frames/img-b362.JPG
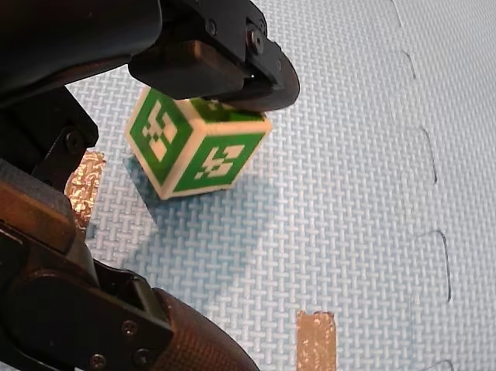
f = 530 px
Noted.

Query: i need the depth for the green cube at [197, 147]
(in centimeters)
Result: Approximately 15.9 cm.
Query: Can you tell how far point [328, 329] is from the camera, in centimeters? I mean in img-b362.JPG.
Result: Around 18.5 cm.
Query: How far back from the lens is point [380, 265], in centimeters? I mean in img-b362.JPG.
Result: Depth: 19.9 cm.
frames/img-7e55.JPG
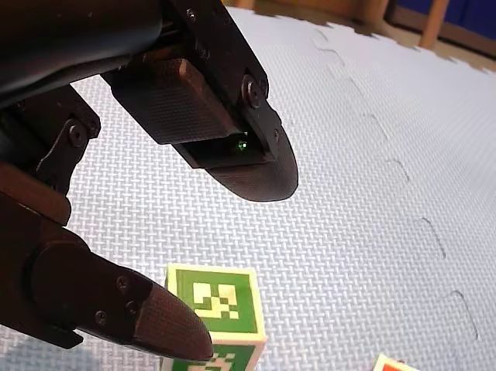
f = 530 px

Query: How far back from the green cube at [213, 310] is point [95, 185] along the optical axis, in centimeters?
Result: 8.5 cm farther.
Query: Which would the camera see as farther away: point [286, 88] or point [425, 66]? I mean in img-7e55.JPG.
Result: Point [425, 66], it's more distant.
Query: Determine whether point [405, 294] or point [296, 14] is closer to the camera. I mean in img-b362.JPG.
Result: Point [405, 294] is closest.
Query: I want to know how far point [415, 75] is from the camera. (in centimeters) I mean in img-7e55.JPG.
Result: It's roughly 45.8 cm from the lens.
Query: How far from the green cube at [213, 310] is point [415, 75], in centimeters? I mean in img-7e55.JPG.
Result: They're about 37.7 cm apart.
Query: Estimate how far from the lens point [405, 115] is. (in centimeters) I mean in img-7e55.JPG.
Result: 38.6 cm from the camera.
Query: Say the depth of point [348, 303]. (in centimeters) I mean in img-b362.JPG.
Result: Estimated at 19.0 cm.
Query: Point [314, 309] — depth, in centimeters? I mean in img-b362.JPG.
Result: About 18.8 cm.
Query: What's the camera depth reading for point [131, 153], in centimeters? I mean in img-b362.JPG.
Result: It's roughly 20.7 cm from the lens.
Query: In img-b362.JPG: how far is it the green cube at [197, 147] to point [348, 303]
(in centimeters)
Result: Close to 8.3 cm.
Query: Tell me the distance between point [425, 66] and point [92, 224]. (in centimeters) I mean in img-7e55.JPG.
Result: roughly 39.6 cm
